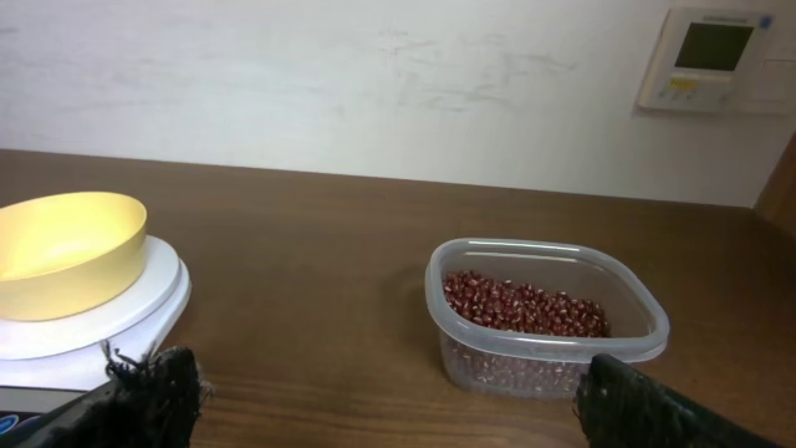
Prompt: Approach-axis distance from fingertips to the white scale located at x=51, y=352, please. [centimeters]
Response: That'd be 13.0 centimeters.

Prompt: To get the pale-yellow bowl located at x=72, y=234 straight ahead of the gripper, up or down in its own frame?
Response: Shift down.

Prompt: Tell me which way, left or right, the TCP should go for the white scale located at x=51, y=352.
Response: Left!

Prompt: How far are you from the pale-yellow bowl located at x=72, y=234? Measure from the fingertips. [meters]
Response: Around 0.356 meters, I'd say.

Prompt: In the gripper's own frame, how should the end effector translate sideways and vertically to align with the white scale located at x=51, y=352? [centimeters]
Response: It's 22.5 centimeters to the left and 11.5 centimeters down.

